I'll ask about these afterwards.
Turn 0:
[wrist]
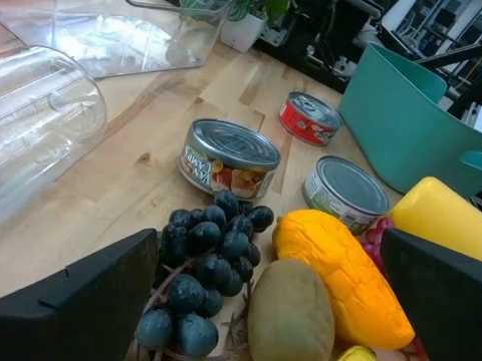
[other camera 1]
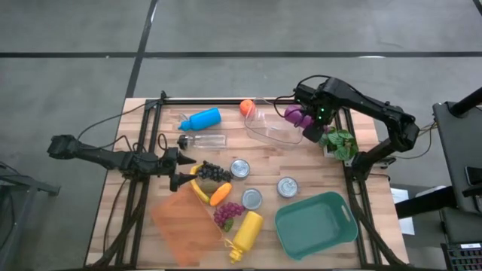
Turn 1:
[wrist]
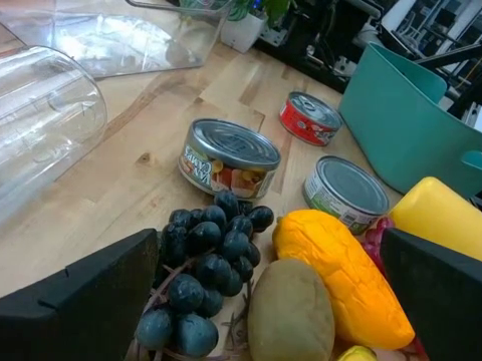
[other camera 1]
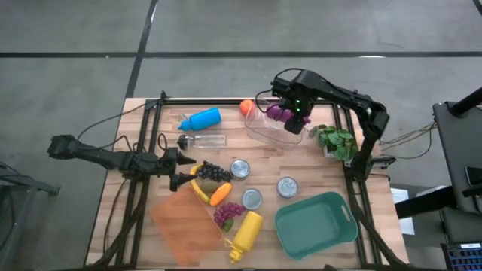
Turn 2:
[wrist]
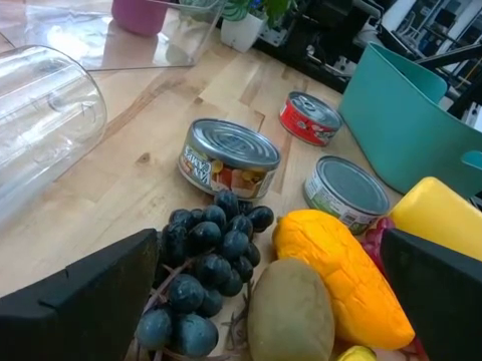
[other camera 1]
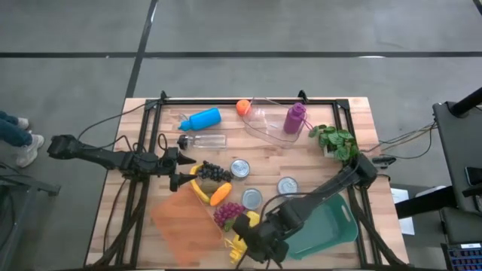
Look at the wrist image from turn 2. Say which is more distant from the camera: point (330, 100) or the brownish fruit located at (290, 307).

point (330, 100)

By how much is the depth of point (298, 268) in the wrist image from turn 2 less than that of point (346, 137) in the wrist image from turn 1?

317 mm

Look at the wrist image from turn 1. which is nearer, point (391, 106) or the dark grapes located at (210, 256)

the dark grapes located at (210, 256)

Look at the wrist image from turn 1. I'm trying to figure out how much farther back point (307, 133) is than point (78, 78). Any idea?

209 mm

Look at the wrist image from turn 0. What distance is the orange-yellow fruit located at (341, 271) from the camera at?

210 mm

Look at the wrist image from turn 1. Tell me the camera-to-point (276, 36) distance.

664 mm

